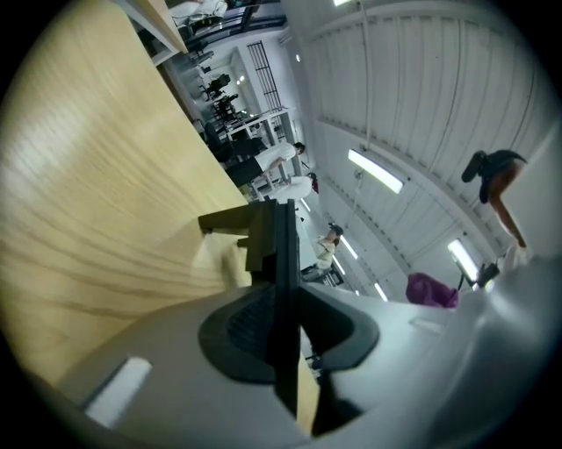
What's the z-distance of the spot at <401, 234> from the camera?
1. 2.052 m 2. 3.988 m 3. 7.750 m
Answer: 1
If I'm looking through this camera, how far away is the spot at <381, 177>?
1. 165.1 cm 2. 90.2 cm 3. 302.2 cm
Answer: 1
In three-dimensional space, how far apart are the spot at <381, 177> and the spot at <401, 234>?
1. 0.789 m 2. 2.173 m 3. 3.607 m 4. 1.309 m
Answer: 4
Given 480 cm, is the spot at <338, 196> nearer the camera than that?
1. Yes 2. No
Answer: 1
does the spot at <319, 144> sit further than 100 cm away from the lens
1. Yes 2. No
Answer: 1
